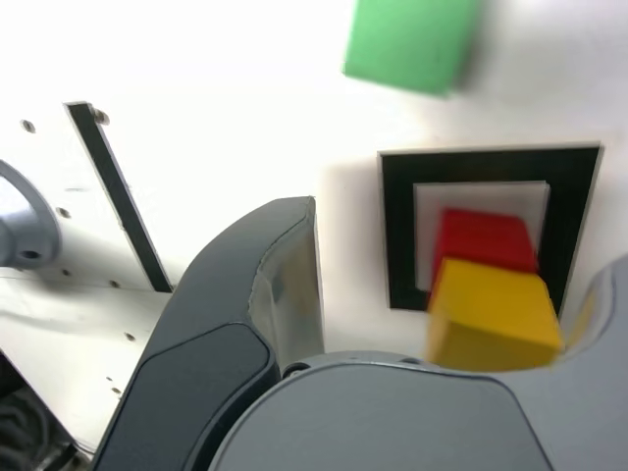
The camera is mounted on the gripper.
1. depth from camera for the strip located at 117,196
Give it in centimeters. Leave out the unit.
26.6
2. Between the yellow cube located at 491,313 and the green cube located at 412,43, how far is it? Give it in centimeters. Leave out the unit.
10.2
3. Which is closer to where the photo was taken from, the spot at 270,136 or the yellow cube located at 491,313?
yellow cube located at 491,313
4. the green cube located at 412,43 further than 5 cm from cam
yep
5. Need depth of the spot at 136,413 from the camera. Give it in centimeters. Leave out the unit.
6.2
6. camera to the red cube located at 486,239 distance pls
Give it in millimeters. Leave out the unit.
178
